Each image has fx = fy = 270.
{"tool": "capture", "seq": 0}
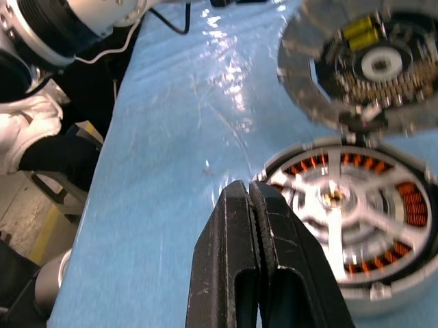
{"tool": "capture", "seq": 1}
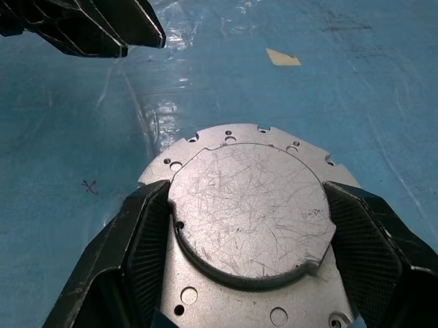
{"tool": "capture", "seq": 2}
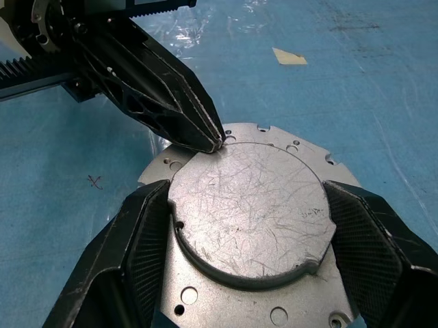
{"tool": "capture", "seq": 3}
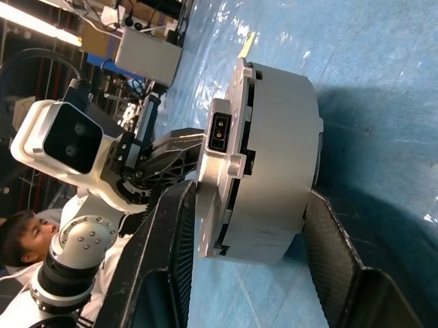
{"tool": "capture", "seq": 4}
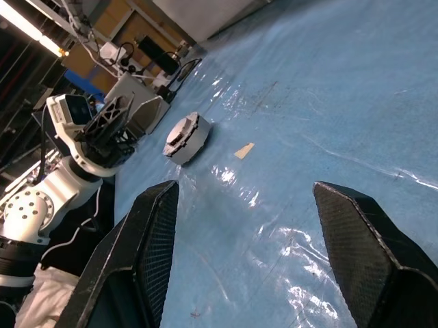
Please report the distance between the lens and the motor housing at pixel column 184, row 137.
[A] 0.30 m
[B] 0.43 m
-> [B] 0.43 m
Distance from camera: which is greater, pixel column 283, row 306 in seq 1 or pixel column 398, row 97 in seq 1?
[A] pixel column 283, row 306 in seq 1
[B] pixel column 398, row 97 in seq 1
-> [B] pixel column 398, row 97 in seq 1
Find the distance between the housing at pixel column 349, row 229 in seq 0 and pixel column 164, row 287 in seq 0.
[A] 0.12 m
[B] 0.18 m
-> [A] 0.12 m
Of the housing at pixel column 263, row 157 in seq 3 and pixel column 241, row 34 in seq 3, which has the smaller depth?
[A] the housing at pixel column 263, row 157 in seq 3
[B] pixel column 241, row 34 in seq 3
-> [A] the housing at pixel column 263, row 157 in seq 3
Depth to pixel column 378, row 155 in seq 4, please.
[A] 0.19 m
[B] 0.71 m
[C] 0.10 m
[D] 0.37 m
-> [A] 0.19 m
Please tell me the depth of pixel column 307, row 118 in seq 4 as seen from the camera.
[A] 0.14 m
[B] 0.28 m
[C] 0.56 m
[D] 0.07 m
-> [B] 0.28 m
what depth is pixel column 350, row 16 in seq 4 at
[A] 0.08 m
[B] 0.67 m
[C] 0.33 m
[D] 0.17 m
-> [C] 0.33 m
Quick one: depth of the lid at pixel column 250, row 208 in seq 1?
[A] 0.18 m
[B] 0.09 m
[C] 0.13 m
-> [B] 0.09 m
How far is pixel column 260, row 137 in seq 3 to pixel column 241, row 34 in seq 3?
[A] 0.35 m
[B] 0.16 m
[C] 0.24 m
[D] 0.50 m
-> [C] 0.24 m
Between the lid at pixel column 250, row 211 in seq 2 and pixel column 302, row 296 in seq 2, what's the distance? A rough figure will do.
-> 0.03 m
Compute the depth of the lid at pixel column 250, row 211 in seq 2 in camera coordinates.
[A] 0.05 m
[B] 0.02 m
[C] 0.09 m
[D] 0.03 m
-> [C] 0.09 m
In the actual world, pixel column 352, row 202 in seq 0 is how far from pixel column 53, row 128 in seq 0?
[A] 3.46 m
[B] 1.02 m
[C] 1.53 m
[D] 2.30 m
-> [B] 1.02 m
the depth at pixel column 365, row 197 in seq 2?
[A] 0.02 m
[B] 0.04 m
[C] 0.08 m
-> [C] 0.08 m
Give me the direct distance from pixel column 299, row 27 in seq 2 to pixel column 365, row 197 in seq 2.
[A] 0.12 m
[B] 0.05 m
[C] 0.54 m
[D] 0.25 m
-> [D] 0.25 m
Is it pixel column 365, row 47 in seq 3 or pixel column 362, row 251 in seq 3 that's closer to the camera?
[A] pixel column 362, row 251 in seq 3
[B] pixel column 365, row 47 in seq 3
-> [A] pixel column 362, row 251 in seq 3
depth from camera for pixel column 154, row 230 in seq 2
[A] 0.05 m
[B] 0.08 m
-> [B] 0.08 m
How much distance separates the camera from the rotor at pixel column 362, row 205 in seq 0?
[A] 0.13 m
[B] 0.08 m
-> [A] 0.13 m
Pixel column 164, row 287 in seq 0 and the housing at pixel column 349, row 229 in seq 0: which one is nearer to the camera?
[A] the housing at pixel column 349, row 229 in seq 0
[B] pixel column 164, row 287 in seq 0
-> [A] the housing at pixel column 349, row 229 in seq 0
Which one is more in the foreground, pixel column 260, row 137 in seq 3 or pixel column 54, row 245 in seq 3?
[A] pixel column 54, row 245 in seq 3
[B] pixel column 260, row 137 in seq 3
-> [B] pixel column 260, row 137 in seq 3
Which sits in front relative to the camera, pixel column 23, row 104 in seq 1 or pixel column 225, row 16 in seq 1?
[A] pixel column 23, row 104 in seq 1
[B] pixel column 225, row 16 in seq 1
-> [A] pixel column 23, row 104 in seq 1
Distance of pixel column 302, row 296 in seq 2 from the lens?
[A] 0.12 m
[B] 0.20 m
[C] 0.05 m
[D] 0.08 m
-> [D] 0.08 m
